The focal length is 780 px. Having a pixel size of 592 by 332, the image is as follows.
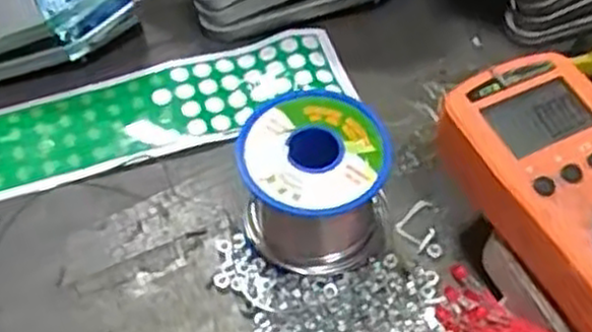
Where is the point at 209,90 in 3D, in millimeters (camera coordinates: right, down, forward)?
(-48, -42, 434)

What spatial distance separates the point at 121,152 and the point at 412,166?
15.4cm

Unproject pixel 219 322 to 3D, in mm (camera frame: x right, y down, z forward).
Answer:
(-35, 71, 352)

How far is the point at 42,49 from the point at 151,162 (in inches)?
3.47

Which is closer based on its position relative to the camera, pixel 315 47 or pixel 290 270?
pixel 290 270

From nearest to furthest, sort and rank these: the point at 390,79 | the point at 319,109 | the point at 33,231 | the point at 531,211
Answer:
the point at 531,211, the point at 319,109, the point at 33,231, the point at 390,79

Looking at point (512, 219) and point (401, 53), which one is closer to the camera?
point (512, 219)

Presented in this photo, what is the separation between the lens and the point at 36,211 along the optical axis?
39.3 centimetres

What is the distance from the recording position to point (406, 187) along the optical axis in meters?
0.40

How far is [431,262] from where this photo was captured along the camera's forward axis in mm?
368

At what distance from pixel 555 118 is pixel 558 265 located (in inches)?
2.69

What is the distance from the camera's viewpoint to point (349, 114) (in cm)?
34.6

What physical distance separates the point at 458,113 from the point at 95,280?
184mm

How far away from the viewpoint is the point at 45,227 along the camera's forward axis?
0.39m

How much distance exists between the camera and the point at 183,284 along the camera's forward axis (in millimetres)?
364

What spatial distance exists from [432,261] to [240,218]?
9.5cm

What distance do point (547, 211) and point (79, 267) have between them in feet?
0.71

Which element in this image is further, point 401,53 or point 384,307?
point 401,53

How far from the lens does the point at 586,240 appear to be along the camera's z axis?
29.5cm

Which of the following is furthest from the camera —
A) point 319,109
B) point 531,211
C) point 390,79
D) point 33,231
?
point 390,79

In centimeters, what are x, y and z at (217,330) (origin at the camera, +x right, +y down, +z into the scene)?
(-3.5, 7.4, 35.0)

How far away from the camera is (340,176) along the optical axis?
1.068 ft

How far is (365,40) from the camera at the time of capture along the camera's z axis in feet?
1.52
